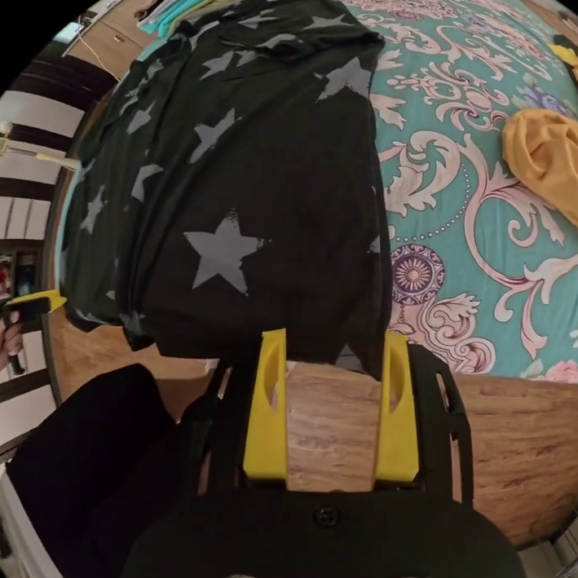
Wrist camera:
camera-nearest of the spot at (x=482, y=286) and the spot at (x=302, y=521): The spot at (x=302, y=521)
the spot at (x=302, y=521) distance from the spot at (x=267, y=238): 0.201m
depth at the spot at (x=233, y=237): 0.217m
